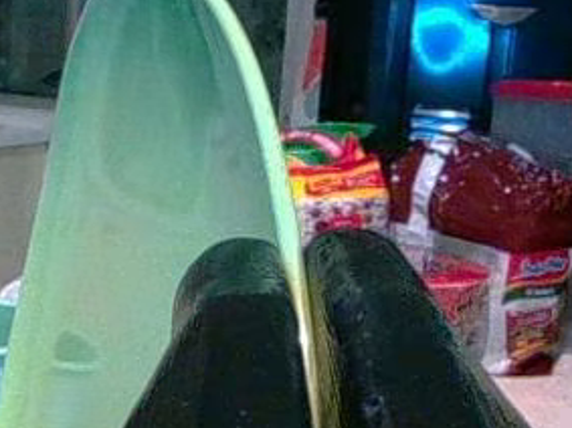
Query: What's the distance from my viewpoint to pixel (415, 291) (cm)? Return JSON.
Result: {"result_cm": 8.2}
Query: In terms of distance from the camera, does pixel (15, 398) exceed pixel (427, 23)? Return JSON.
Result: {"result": false}
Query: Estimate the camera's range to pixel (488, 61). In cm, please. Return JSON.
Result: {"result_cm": 74.7}
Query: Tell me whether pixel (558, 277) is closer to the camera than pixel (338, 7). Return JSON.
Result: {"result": true}
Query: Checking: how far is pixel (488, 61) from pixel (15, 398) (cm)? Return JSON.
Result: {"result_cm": 61.3}
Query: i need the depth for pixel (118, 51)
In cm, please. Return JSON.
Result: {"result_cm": 18.8}
